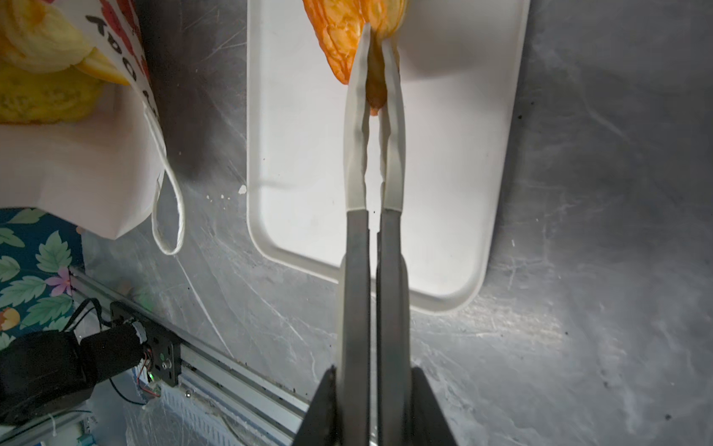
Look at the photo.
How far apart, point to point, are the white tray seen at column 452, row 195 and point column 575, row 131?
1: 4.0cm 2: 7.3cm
2

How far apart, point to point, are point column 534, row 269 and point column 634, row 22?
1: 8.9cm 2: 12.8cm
2

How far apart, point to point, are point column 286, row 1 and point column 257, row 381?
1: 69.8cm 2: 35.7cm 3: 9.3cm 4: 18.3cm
2

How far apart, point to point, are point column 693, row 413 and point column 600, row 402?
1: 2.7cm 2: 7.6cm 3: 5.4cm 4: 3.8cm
4

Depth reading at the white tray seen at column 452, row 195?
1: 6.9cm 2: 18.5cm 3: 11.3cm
2

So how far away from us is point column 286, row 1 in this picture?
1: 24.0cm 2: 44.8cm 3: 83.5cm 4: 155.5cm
1

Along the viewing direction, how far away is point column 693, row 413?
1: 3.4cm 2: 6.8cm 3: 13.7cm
3

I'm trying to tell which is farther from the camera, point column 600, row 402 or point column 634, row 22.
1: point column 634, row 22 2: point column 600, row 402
2

